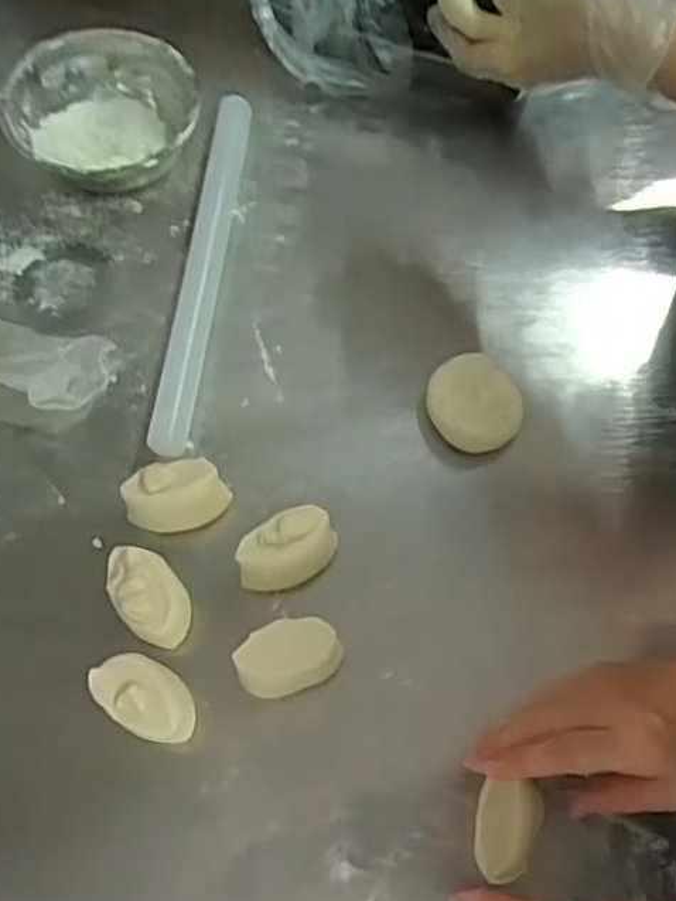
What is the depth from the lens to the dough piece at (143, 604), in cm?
51.3
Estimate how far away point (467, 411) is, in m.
0.582
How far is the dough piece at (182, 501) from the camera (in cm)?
54.2
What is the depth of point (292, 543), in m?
0.514
